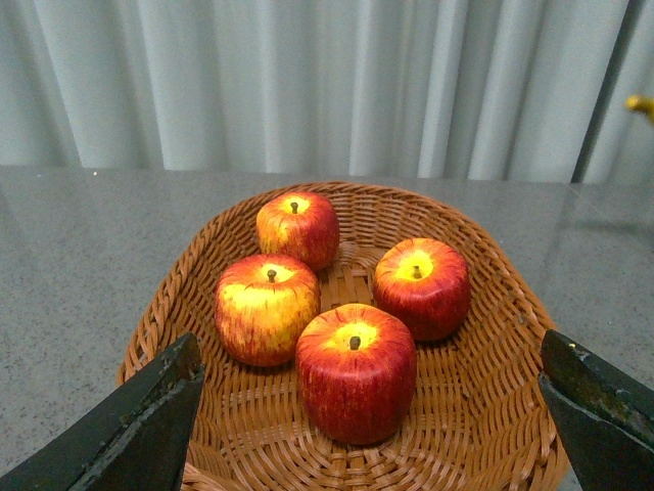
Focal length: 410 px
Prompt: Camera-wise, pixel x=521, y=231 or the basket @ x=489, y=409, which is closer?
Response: the basket @ x=489, y=409

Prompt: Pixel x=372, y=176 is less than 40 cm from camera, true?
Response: no

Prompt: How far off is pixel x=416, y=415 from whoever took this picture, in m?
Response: about 0.244 m

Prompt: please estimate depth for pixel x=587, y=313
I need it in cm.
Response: about 34.8 cm

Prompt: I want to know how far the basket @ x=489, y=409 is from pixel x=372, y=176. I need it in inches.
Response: about 18.8 in

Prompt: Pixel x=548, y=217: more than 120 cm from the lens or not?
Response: no

